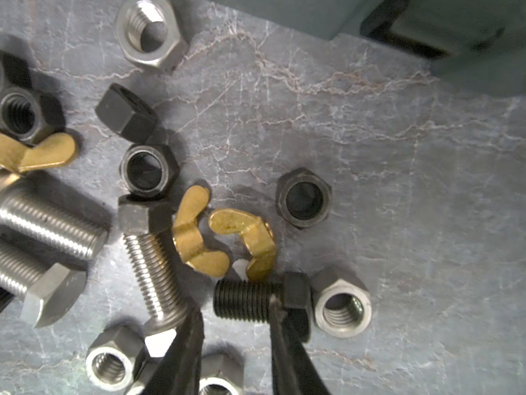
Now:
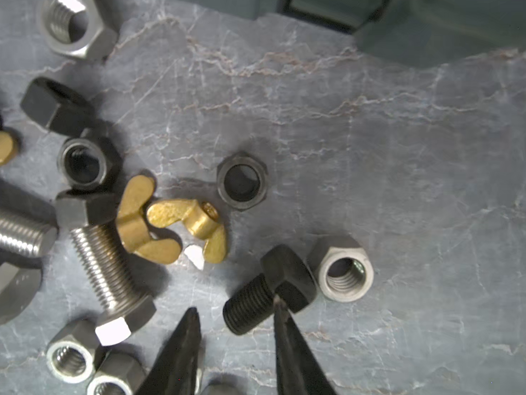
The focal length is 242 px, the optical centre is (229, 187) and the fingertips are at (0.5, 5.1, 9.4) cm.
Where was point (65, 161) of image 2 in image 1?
[127, 167]
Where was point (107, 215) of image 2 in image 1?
[164, 224]
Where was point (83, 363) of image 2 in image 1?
[121, 371]
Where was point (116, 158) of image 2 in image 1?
[175, 166]
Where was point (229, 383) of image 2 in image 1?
out of view
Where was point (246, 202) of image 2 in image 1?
[307, 220]
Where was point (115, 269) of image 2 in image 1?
[165, 279]
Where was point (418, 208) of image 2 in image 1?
[481, 239]
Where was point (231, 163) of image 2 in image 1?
[296, 180]
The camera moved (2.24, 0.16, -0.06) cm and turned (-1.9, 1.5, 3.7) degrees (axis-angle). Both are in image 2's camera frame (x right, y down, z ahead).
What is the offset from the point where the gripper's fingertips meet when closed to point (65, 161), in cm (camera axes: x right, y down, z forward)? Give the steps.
Same point in image 1: (127, 167)
Lens distortion: small
Without the rotation = (127, 167) rotated by (1.9, -1.5, -3.7) degrees = (118, 166)
Disparity in x = 118 − 65 = 53 px
Pixels from centre = 118 − 229 = -111 px
Depth = (focal length × move right − pixels from centre × move ahead) / disparity = (242 × 2.24 − (-111) × (-0.06)) / 53 = (542.08 − 6.66) / 53 = 535.42 / 53 = 10.1 cm
Right of the camera = (x − centre x) × depth / focal length = (65 − 229) × 10.1 / 242 = -6.8 cm
Down from the camera = (y − centre y) × depth / focal length = (161 − 187) × 10.1 / 242 = -1.1 cm
From the fingertips = (right, down, depth) − fingertips = (-6.8, -1.1, 10.1) − (0.5, 5.1, 9.4) = (-7.3, -6.2, 0.7) cm
Between the fingers? no
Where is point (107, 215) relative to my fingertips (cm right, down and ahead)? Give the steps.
Same point in image 1: (164, 224)
Lens distortion: small
Without the rotation = (164, 224) rotated by (1.9, -1.5, -3.7) degrees = (160, 220)
Disparity in x = 160 − 107 = 53 px
Pixels from centre = 160 − 229 = -69 px
Depth = (focal length × move right − pixels from centre × move ahead) / disparity = (242 × 2.24 − (-69) × (-0.06)) / 53 = (542.08 − 4.14) / 53 = 537.94 / 53 = 10.1 cm
Right of the camera = (x − centre x) × depth / focal length = (107 − 229) × 10.1 / 242 = -5.1 cm
Down from the camera = (y − centre y) × depth / focal length = (215 − 187) × 10.1 / 242 = 1.2 cm
From the fingertips = (right, down, depth) − fingertips = (-5.1, 1.2, 10.1) − (0.5, 5.1, 9.4) = (-5.6, -3.9, 0.7) cm
Between the fingers? no
